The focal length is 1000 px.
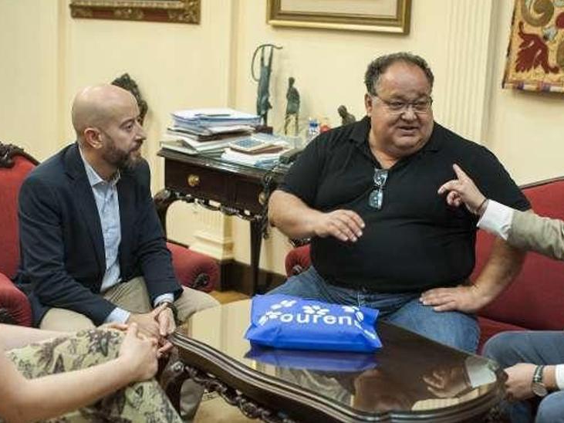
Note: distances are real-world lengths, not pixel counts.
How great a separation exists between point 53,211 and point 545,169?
1.65 meters

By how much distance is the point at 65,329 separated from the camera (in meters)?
2.66

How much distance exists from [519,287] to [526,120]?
655mm

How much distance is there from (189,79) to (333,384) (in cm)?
286

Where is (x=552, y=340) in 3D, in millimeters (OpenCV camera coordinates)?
(683, 324, 2539)

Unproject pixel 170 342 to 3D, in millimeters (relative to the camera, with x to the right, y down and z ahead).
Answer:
(-273, 322, 2463)

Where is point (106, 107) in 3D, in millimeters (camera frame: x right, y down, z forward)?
(-479, -283, 2723)

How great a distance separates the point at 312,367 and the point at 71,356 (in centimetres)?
60

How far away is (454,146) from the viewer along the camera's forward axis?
2.84 m

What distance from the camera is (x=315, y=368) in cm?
220

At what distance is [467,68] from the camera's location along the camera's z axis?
3566mm

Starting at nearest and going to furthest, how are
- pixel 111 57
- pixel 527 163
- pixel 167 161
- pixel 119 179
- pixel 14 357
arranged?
1. pixel 14 357
2. pixel 119 179
3. pixel 527 163
4. pixel 167 161
5. pixel 111 57

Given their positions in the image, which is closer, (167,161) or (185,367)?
(185,367)

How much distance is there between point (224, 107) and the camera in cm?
452

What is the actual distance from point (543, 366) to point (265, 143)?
1787 mm

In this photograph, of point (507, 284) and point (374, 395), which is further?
point (507, 284)

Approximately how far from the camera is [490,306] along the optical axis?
312 cm

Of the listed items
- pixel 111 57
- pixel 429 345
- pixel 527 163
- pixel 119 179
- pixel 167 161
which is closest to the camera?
pixel 429 345

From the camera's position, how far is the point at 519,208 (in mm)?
2796

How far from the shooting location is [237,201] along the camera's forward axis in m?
3.80

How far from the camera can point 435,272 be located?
2.77 meters

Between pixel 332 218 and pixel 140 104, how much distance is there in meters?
2.41

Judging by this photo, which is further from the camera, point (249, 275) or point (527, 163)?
point (249, 275)
